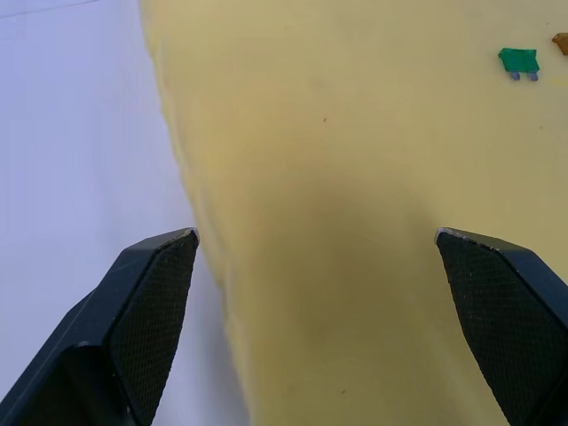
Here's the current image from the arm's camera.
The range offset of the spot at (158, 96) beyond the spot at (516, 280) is 11.6cm.
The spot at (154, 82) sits 18.8cm from the camera.
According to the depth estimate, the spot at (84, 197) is 16.1cm from the camera.
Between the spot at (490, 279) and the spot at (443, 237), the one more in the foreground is the spot at (490, 279).
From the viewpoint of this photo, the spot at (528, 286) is 6.5cm away.
